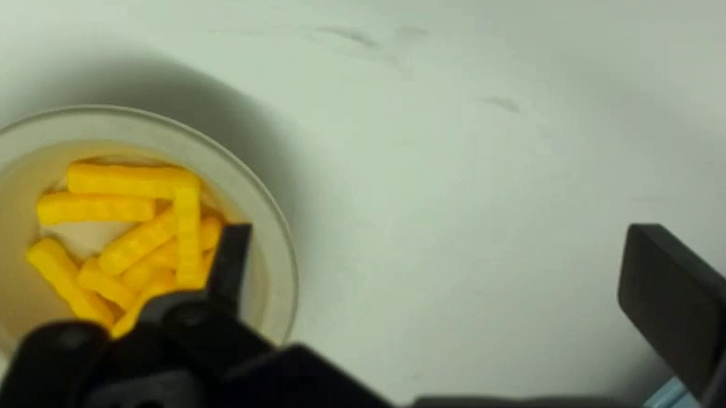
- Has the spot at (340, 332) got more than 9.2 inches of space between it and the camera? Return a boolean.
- true
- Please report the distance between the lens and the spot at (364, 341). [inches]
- 13.6 inches
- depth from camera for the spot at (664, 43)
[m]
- 0.281 meters
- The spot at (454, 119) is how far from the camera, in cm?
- 29.3 centimeters
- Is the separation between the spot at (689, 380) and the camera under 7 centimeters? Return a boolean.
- false
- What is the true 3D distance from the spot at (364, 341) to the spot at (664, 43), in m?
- 0.190 meters
